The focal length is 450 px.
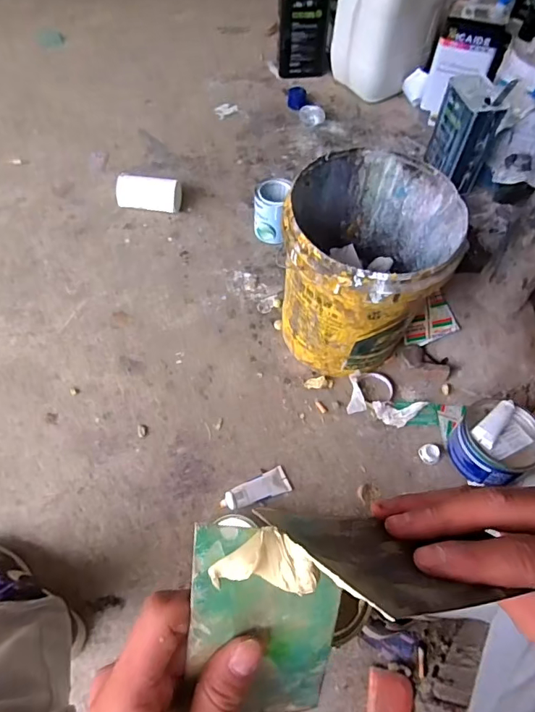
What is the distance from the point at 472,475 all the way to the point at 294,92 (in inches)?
51.80

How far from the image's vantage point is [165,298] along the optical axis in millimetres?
1112

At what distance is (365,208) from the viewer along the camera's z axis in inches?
37.02

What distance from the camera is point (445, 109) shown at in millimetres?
1215

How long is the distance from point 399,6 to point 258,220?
2.527 feet

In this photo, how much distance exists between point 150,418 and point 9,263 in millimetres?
591

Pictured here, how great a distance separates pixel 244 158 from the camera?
4.607 feet

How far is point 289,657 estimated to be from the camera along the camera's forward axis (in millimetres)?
221

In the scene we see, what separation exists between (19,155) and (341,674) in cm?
158.7

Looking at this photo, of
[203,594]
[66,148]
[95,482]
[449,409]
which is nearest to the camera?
[203,594]

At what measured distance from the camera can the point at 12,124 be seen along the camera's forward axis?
4.923ft

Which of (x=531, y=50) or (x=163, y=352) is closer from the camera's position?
(x=163, y=352)

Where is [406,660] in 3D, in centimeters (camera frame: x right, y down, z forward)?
(23.1, 50.5, 74.0)

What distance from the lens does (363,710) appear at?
70.4cm

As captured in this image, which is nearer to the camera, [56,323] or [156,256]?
[56,323]

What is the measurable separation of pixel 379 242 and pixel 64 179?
0.96m

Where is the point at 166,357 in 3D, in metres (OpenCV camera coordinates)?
(-0.227, 0.005, 1.022)

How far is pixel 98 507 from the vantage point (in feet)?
2.80

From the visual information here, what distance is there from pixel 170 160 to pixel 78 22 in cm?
107.8

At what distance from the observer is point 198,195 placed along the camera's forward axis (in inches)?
51.37

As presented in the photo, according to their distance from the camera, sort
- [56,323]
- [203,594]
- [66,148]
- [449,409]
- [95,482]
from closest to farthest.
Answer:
1. [203,594]
2. [95,482]
3. [449,409]
4. [56,323]
5. [66,148]

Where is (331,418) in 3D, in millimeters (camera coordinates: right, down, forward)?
(136, 132, 952)

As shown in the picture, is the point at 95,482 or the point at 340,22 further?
the point at 340,22
